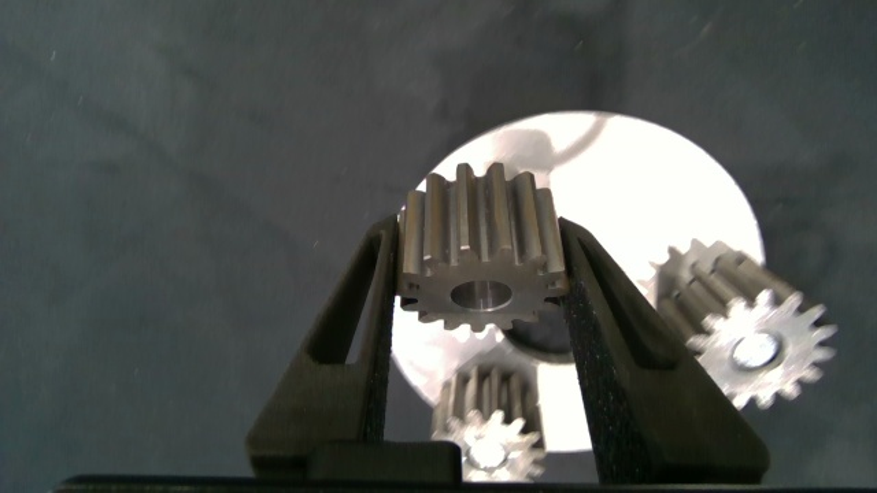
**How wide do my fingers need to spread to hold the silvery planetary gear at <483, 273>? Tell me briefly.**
The silvery planetary gear at <483, 273>: about 3.8 centimeters.

